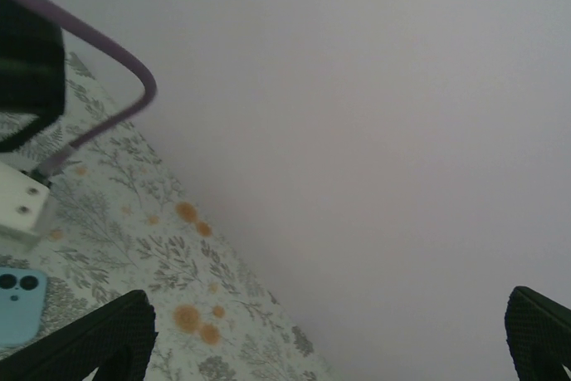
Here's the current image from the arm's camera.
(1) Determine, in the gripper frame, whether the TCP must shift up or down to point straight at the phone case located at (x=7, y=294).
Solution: down
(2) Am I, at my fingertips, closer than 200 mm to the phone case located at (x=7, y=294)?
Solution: nope
